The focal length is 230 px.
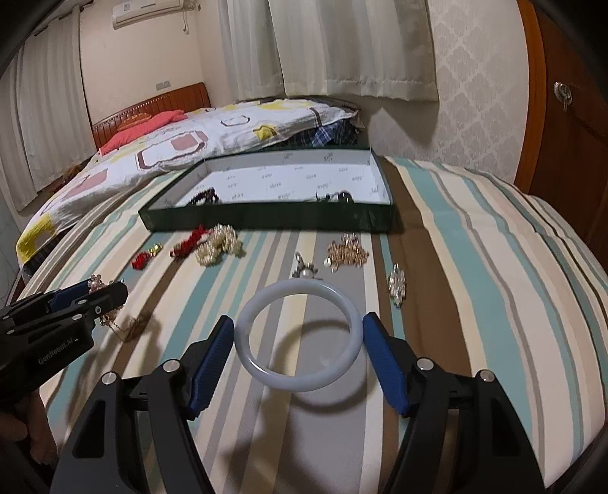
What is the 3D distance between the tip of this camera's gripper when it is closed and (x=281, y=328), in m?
0.039

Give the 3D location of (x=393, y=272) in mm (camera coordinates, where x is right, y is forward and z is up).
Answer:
(82, 186, -10)

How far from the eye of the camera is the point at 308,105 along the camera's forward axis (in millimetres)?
864

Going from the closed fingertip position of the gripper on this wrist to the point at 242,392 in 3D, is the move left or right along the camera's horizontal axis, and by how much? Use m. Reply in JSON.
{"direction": "left", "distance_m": 0.035}

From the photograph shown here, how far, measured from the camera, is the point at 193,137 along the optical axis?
2.289 ft

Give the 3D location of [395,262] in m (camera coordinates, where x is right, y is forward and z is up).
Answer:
(0.091, 0.200, -0.001)

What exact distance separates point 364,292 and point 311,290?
0.062m

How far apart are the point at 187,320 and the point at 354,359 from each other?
0.138 m

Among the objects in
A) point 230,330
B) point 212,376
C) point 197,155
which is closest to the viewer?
point 212,376

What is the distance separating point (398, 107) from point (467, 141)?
308 mm

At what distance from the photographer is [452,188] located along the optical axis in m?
0.298

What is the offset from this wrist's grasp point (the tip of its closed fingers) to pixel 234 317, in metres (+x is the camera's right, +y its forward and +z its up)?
(-0.050, 0.044, -0.008)

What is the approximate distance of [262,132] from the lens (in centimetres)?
72.8

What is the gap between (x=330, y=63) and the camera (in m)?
0.688

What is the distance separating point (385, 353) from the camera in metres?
0.086

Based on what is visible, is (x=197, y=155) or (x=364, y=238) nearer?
(x=364, y=238)

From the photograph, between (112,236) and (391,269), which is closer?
(391,269)

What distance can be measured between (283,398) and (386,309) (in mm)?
98

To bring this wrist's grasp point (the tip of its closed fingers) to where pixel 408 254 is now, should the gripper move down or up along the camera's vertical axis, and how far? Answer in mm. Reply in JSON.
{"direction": "up", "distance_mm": 42}

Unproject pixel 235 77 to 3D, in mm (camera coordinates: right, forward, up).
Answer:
(-437, 1244, 1314)

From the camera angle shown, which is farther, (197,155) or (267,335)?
(197,155)

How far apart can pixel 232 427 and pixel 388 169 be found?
15.93 inches

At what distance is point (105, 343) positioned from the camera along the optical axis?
0.155m

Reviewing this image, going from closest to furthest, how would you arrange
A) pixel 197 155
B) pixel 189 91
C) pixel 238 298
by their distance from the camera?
1. pixel 238 298
2. pixel 197 155
3. pixel 189 91

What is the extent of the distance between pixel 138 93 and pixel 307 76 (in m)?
2.136

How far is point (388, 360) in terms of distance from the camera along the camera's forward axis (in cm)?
8.1

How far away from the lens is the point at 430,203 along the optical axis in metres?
0.267
